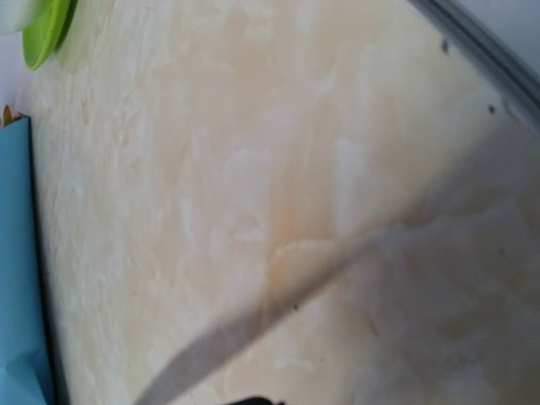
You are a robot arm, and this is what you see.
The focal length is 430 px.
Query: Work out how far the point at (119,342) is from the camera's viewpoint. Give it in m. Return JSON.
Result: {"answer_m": 0.236}
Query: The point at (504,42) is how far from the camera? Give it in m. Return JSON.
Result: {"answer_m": 0.078}
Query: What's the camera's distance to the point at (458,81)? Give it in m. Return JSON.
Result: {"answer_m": 0.086}
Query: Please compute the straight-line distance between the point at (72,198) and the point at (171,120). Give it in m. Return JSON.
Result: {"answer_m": 0.155}
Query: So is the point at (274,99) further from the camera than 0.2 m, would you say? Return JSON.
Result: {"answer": false}
